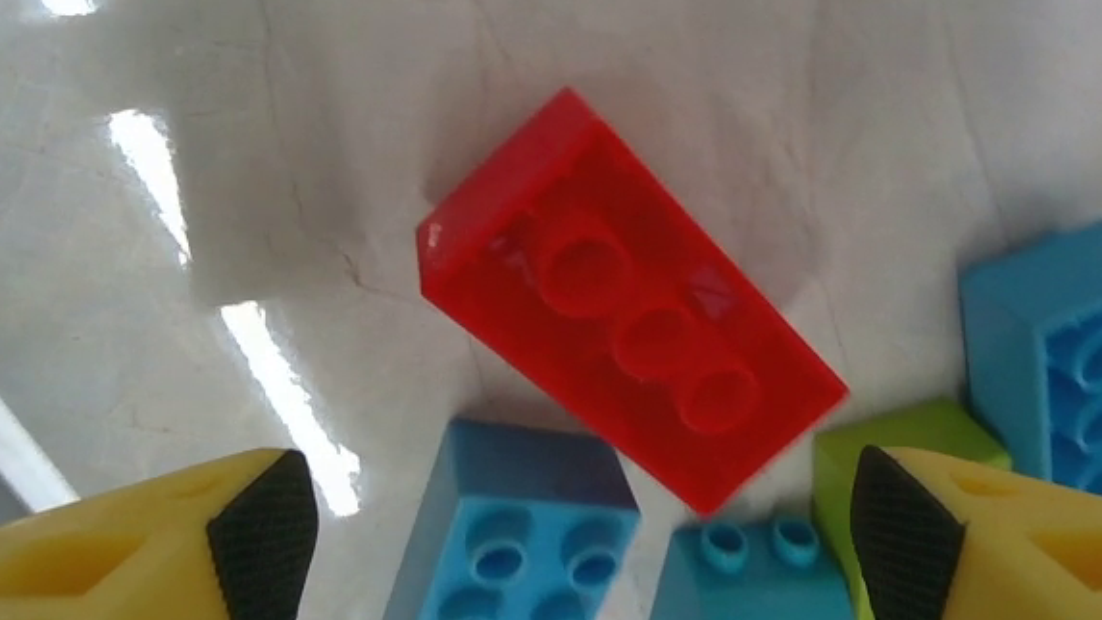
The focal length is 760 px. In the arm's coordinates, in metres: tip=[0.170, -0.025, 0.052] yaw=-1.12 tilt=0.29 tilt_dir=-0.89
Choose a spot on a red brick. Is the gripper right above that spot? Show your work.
Red brick: pixel (627, 316)
Spot straight below the gripper: (548, 403)
Error right in the image ≈ 0.011 m
Error up in the image ≈ 0.012 m
Image right, in the arm's axes = (cos(yaw), sin(yaw)) = (cos(-1.12), sin(-1.12)) = (0.436, -0.900)
Image up, in the arm's axes = (-sin(yaw), cos(yaw)) = (0.900, 0.436)
Move = error right * image right + error up * image up = 0.011 * (0.436, -0.900) + 0.012 * (0.900, 0.436) = (0.016, -0.005) m
New position = tip + move = (0.170, -0.025) + (0.016, -0.005) = (0.186, -0.030) m
Length of the move = sqrt(0.016^2 + (-0.005)^2) = 0.017 m
Lined up (within 0.02 m)? 0.017 < 0.02, so yes
